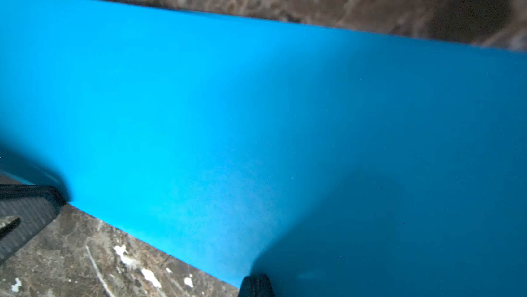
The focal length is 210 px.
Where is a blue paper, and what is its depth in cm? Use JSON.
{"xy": [338, 161], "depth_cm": 7.2}
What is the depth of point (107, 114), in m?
0.097
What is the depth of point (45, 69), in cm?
10.4
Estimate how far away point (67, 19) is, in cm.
9.3
